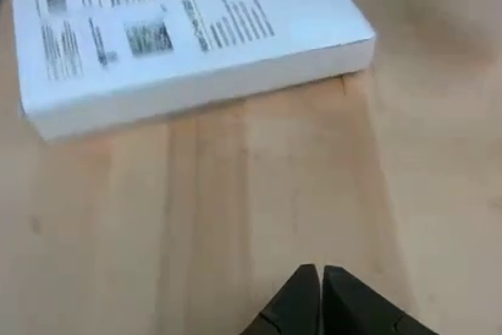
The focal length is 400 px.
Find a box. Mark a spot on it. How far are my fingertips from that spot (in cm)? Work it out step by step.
Where the fingertips would meet: pixel (328, 285), depth ≈ 10.9 cm
Box: pixel (176, 55), depth ≈ 13.0 cm
Forward = object depth − fingertip depth = 13.0 − 10.9 = 2.1 cm
Right of the fingertips ≈ -4.8 cm
Down from the fingertips ≈ -7.2 cm
Straight-line distance = √(forward² + right² + down²) = √(2.1² + (-4.8)² + (-7.2)²) = 8.9 cm
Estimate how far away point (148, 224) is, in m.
0.118
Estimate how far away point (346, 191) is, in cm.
12.5
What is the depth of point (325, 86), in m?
0.145
